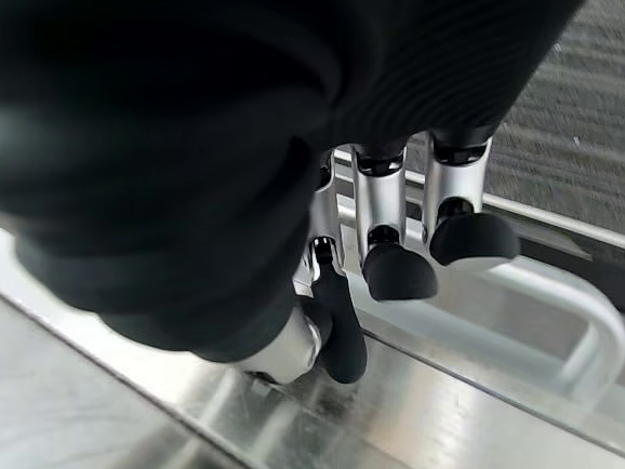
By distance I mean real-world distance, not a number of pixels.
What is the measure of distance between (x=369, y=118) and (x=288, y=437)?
130mm

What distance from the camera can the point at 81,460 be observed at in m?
0.140

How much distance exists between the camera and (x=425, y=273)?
0.412ft

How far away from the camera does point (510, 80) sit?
0.078 meters

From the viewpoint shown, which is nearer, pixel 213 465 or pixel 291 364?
pixel 291 364

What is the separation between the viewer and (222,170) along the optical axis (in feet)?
0.186

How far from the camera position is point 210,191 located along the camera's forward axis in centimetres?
5.7

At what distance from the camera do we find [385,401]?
0.141 meters

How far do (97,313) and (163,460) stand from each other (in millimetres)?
107

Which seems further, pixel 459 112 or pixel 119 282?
pixel 459 112

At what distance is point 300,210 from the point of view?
0.077 m

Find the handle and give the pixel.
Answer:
(607,325)

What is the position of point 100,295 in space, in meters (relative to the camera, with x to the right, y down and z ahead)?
(-0.042, 0.012, 0.066)

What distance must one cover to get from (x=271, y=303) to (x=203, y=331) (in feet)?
0.056

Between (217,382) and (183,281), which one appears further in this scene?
(217,382)

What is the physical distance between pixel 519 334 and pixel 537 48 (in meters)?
0.123

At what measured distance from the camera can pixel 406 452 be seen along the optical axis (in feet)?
0.421

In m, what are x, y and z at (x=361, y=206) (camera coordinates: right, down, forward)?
(0.020, -0.011, 0.141)
